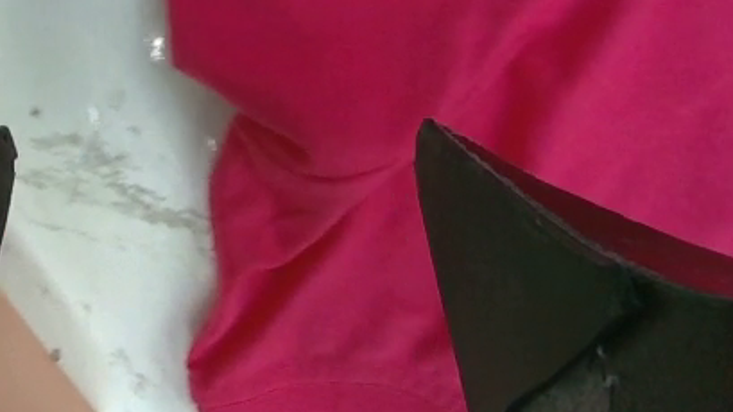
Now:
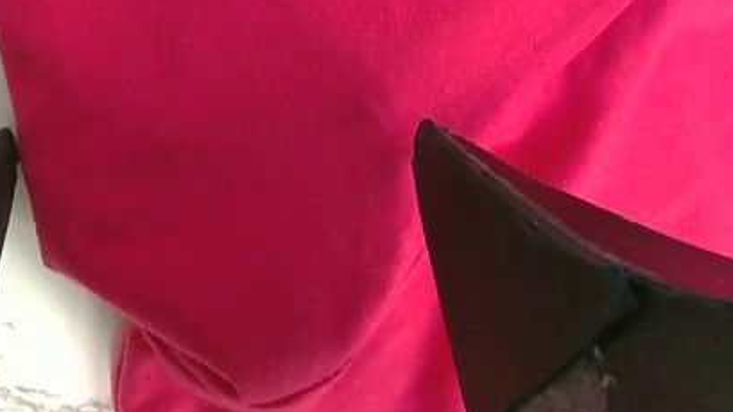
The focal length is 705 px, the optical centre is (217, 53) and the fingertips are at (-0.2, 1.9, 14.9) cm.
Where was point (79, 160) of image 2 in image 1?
out of view
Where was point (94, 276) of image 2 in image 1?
[207, 74]
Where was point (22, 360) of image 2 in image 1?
[141, 162]
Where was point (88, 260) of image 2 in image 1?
[204, 60]
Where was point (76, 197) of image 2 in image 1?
[198, 19]
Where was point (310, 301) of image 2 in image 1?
[372, 108]
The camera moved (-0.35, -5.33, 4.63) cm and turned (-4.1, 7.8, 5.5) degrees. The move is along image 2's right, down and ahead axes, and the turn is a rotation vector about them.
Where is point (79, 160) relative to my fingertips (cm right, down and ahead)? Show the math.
Same point in image 1: out of view, so can't triangulate
Estimated depth ≈ 15.0 cm
Right of the camera = (x − centre x) × depth ÷ focal length = (79 − 217) × 15.0 ÷ 705 = -2.9 cm
Down from the camera = (y − centre y) × depth ÷ focal length = (160 − 53) × 15.0 ÷ 705 = 2.3 cm
Offset = (right, down, depth) − fingertips = (-2.9, 2.3, 15.0) − (-0.2, 1.9, 14.9) = (-2.7, 0.4, 0.1) cm
Between the fingers? maybe
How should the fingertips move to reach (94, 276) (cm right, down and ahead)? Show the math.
Same point in image 1: (207, 74)
Lens distortion: small
Without the rotation = (207, 74) rotated by (4.1, -7.8, -5.5) degrees = (110, 29)
Shift in y = 29 − 276 = -247 px
Pixels from centre = 29 − 53 = -24 px
Depth = (focal length × move down − pixels from centre × move ahead) ÷ shift = (705 × (-5.33) − (-24) × 4.63) ÷ (-247) = (-3757.65 − (-111.12)) ÷ (-247) = -3646.53 ÷ (-247) = 14.8 cm
Right of the camera = (x − centre x) × depth ÷ focal length = (94 − 217) × 14.8 ÷ 705 = -2.6 cm
Down from the camera = (y − centre y) × depth ÷ focal length = (276 − 53) × 14.8 ÷ 705 = 4.7 cm
Offset = (right, down, depth) − fingertips = (-2.6, 4.7, 14.8) − (-0.2, 1.9, 14.9) = (-2.4, 2.8, -0.1) cm
Between the fingers? maybe
